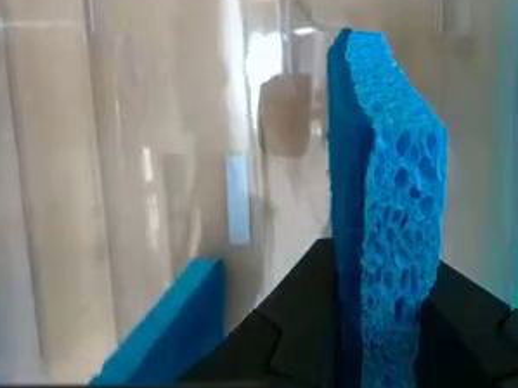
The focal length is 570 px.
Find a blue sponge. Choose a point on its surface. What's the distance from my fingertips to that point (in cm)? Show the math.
Where the fingertips would meet: pixel (378, 269), depth ≈ 10.9 cm
Blue sponge: pixel (388, 141), depth ≈ 7.4 cm
Forward = object depth - fingertip depth = 7.4 - 10.9 = -3.5 cm
Right of the fingertips ≈ -0.2 cm
Down from the fingertips ≈ -2.3 cm
Total distance = √(forward² + right² + down²) = √((-3.5)² + (-0.2)² + (-2.3)²) = 4.2 cm
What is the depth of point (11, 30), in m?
0.236
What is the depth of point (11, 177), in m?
0.250
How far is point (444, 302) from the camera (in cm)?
7.8
